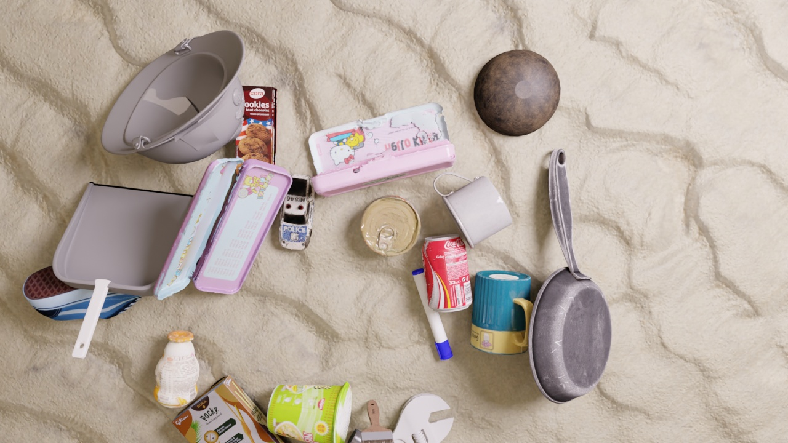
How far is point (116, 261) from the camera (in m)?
0.761
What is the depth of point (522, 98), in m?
0.754
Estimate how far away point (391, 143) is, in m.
0.747
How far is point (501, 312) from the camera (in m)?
0.758
